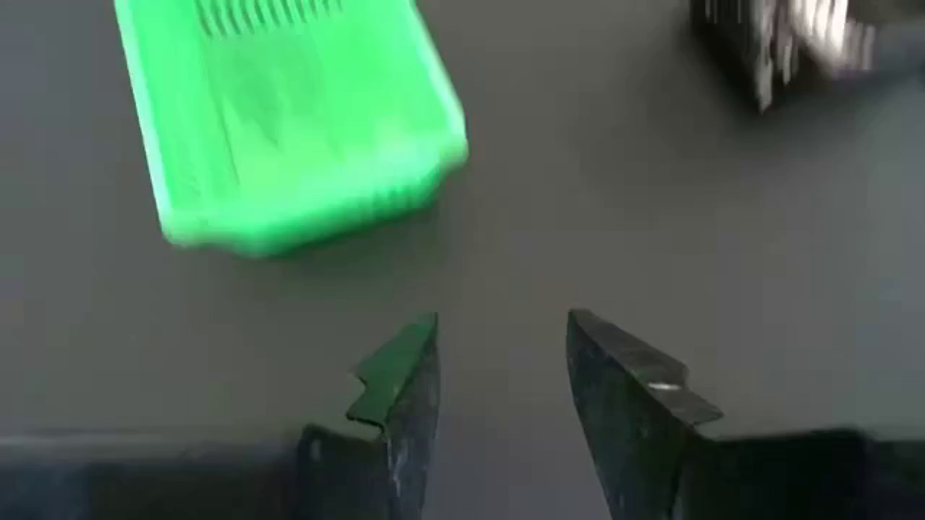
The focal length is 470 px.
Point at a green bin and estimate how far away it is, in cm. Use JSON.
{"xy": [299, 110], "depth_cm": 24.1}
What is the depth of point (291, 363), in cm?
20.4
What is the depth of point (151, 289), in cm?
21.2
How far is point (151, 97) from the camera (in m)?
0.18
